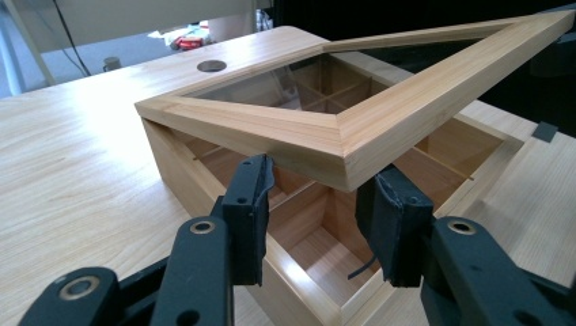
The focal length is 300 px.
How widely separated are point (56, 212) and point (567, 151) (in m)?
0.557

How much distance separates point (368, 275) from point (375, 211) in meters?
0.162

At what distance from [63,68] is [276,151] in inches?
90.59

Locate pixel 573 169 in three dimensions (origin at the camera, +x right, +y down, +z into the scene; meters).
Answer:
(0.323, 0.007, 0.331)

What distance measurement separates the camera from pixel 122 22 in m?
1.451

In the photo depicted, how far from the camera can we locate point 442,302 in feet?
0.205

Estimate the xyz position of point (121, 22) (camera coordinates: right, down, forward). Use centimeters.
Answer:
(-82.2, -69.6, 144.5)

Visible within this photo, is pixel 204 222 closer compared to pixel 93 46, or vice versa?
pixel 204 222

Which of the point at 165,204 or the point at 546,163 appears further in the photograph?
the point at 546,163

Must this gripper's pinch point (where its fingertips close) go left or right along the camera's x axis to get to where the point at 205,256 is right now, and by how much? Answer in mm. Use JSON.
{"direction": "left", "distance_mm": 26}

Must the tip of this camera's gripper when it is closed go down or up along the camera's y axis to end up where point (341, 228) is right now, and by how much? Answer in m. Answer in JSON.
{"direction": "down", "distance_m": 0.044}

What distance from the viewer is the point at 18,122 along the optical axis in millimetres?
361

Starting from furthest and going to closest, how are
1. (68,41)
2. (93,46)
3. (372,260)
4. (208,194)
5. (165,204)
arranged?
(93,46) > (68,41) > (165,204) > (372,260) > (208,194)

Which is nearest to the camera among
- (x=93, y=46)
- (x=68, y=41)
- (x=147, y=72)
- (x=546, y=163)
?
(x=546, y=163)

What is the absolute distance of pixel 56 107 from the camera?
0.388m

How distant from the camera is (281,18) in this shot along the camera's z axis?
1.551 m

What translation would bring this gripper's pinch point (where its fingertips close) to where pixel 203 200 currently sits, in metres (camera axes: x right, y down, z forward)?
(-0.069, 0.019, 0.092)

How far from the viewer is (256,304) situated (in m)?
0.211

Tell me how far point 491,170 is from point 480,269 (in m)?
0.199

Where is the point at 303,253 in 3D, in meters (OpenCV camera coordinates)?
(0.013, 0.072, 0.235)

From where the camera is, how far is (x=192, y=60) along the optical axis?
512mm

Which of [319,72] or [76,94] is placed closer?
[319,72]

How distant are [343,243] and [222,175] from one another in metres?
0.113

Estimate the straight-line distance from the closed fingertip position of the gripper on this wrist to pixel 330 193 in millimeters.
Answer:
110

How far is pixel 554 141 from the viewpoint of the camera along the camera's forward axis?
367mm

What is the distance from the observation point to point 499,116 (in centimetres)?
40.5

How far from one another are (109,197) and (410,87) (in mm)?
280
